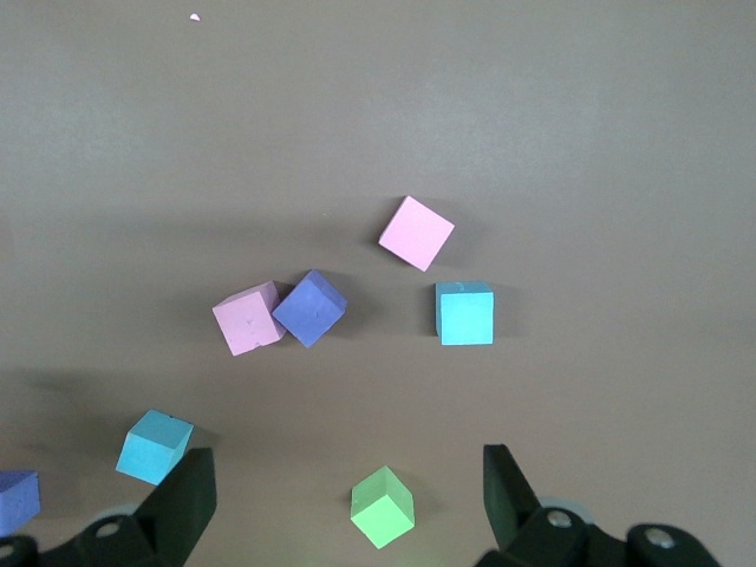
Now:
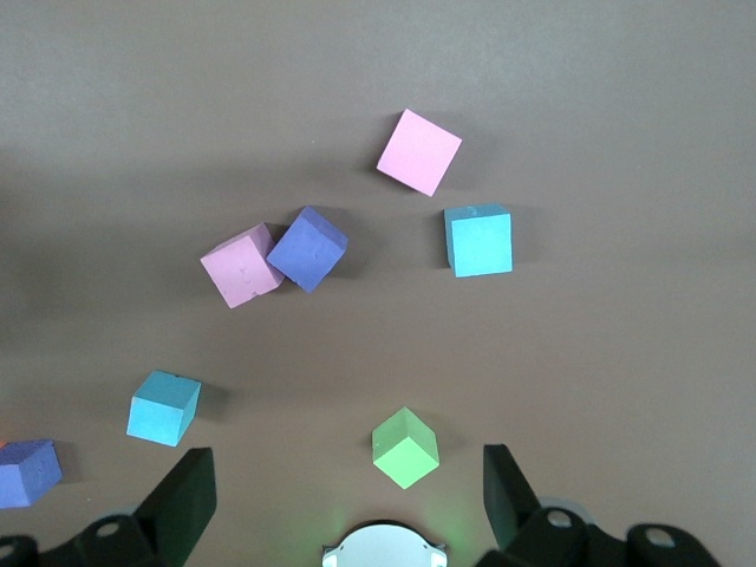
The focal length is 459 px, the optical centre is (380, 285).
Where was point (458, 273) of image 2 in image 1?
[444, 341]
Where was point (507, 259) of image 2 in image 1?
[489, 332]
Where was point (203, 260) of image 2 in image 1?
[215, 309]
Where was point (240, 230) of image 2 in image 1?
[250, 285]
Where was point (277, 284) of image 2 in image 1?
[279, 337]
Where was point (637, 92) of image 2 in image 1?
[607, 198]
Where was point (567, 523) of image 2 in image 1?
on the gripper
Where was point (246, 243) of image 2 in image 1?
[255, 298]
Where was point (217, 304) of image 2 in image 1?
[222, 351]
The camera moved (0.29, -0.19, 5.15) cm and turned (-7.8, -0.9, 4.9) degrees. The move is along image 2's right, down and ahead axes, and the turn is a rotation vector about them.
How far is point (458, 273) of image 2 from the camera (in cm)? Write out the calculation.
Same point in image 1: (444, 341)
Lens distortion: small
With the camera's turn undone = (444, 341) rotated by (7.8, 0.9, -4.9) degrees = (453, 272)
Disparity in x = 453 - 458 = -5 px, too small to triangulate
Depth ≈ 47.0 cm
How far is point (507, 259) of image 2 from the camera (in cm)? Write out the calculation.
Same point in image 1: (489, 332)
Lens distortion: small
With the camera's turn undone = (489, 332) rotated by (7.8, 0.9, -4.9) degrees = (497, 260)
Disparity in x = 497 - 507 = -10 px
Pixels from centre = 497 - 380 = 117 px
Depth = (focal length * move right - pixels from centre * move ahead) / disparity = (459 * 0.29 - 117 * 5.15) / (-10) = (133.11 - 602.55) / (-10) = -469.44 / (-10) = 46.9 cm
